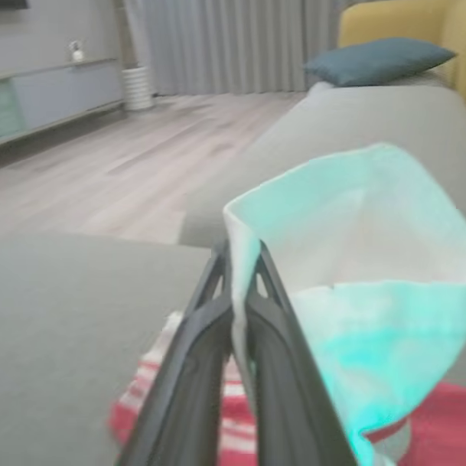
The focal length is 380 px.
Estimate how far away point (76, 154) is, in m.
2.34
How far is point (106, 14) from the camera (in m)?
3.32
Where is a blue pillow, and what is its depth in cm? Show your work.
Position in the image: (373, 63)
Endpoints: (318, 75), (445, 48)
Apparent span = sqrt((445 - 318)^2 + (75 - 48)^2) = 130 px
Real span ≈ 49.6 cm
Depth = focal length * real span / apparent span = 380 * 49.6 / 130 = 145.0 cm
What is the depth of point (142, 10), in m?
3.85
